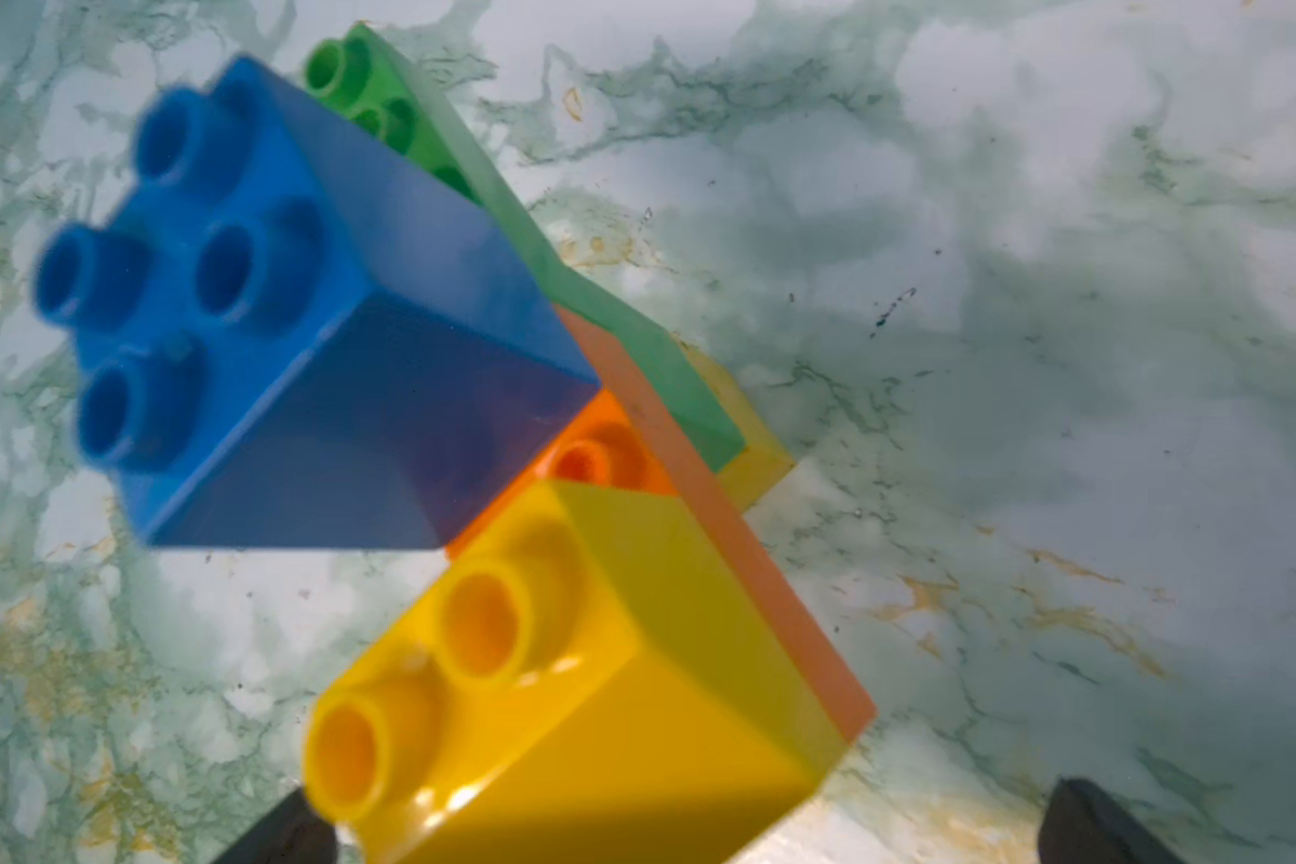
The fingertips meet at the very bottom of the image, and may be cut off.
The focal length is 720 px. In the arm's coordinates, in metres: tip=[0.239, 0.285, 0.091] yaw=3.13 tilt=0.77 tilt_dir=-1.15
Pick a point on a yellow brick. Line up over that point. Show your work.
Yellow brick: at (582, 723)
Spot straight below the gripper: (674, 826)
Error right in the picture ≈ 0.010 m (as if seen from straight overhead; perspective puts the point's pixel left of the landing spot)
Error up in the picture ≈ 0.019 m
Picture right, in the arm's axes = (cos(yaw), sin(yaw)) = (cos(3.13), sin(3.13)) = (-1.000, 0.012)
Picture up, in the arm's axes = (-sin(yaw), cos(yaw)) = (-0.012, -1.000)
Move = error right × picture right + error up × picture up = 0.010 × (-1.000, 0.012) + 0.019 × (-0.012, -1.000) = (-0.010, -0.019) m
Target = tip + move = (0.239, 0.285) + (-0.010, -0.019) = (0.229, 0.266) m
Distance to move = √((-0.010)² + (-0.019)²) = 0.021 m
Already lined up (within 0.02 m)? 0.021 ≥ 0.02, so no
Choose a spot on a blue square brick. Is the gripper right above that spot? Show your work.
Blue square brick: at (311, 341)
Spot straight below the gripper: (674, 826)
Error right in the picture ≈ -0.008 m
Error up in the picture ≈ 0.046 m
Picture right, in the arm's axes = (cos(yaw), sin(yaw)) = (cos(3.13), sin(3.13)) = (-1.000, 0.012)
Picture up, in the arm's axes = (-sin(yaw), cos(yaw)) = (-0.012, -1.000)
Move = error right × picture right + error up × picture up = -0.008 × (-1.000, 0.012) + 0.046 × (-0.012, -1.000) = (0.007, -0.046) m
Target = tip + move = (0.239, 0.285) + (0.007, -0.046) = (0.246, 0.239) m
Distance to move = √(0.007² + (-0.046)²) = 0.047 m
Lined up (within 0.02 m)? 0.047 ≥ 0.02, so no
